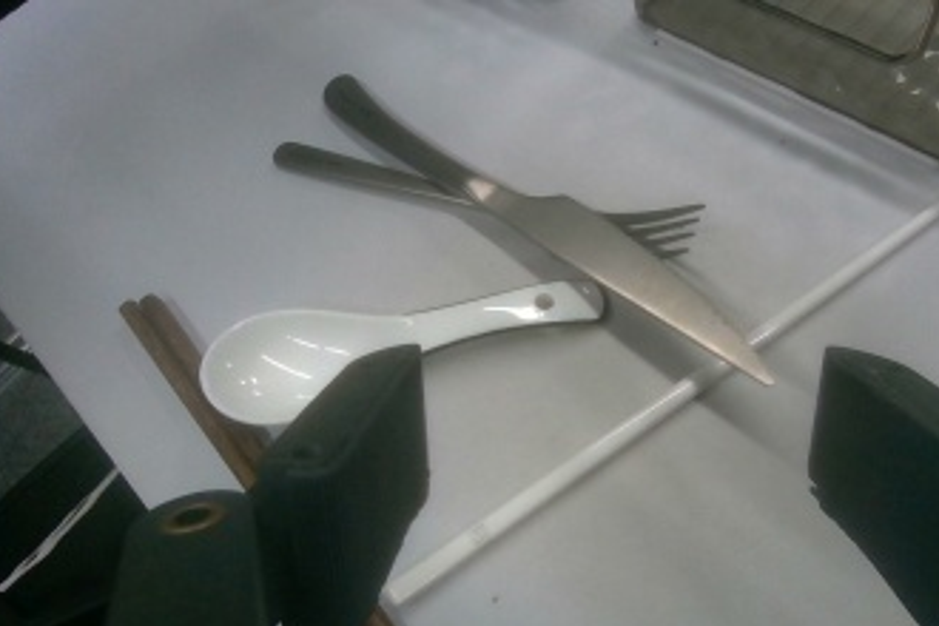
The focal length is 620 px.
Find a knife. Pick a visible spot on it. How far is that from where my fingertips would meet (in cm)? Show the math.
Where the fingertips would meet: pixel (611, 378), depth: about 11.2 cm
Knife: pixel (556, 220), depth: about 21.0 cm
Forward = object depth - fingertip depth = 21.0 - 11.2 = 9.8 cm
Right of the fingertips: about -1.1 cm
Down from the fingertips: about -4.8 cm
Distance = sqrt(forward^2 + right^2 + down^2) = sqrt(9.8^2 + (-1.1)^2 + (-4.8)^2) = 11.0 cm
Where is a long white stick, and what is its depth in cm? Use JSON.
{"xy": [414, 581], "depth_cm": 18.6}
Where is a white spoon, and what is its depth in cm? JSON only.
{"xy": [280, 354], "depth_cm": 21.0}
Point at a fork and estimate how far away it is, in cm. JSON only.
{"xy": [658, 226], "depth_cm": 21.9}
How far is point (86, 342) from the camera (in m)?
0.248
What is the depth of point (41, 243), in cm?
27.5
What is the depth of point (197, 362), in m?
0.231
